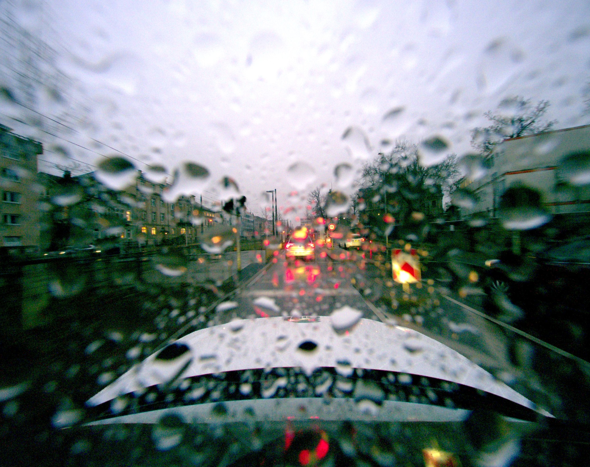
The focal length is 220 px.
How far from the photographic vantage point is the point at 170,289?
6.19 metres

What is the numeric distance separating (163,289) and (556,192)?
1054 inches

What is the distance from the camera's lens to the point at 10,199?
27694mm

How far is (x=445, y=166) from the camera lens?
192 inches

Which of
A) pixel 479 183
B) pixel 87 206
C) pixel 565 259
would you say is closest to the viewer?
pixel 565 259

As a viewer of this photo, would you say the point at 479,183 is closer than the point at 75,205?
Yes

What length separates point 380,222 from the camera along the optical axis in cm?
539

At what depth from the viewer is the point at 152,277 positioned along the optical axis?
6616 mm

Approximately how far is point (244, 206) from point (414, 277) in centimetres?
660

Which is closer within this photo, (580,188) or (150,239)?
(580,188)

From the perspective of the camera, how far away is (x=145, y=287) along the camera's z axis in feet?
21.5

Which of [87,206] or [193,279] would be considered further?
[87,206]

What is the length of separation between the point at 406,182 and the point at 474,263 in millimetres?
32924

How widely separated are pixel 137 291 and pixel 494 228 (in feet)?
60.1

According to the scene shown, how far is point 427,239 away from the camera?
5076 mm

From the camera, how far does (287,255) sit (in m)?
11.7

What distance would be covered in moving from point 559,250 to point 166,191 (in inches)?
2894

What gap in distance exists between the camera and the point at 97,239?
126ft

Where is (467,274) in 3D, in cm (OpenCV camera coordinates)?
(355, 88, 466)

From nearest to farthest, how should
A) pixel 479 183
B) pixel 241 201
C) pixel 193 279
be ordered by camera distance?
pixel 193 279 → pixel 241 201 → pixel 479 183

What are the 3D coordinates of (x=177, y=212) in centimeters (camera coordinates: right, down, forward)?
(-3729, -597, 6763)

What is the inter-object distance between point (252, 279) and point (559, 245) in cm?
706

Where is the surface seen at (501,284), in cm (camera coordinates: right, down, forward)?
(399, 101, 435)
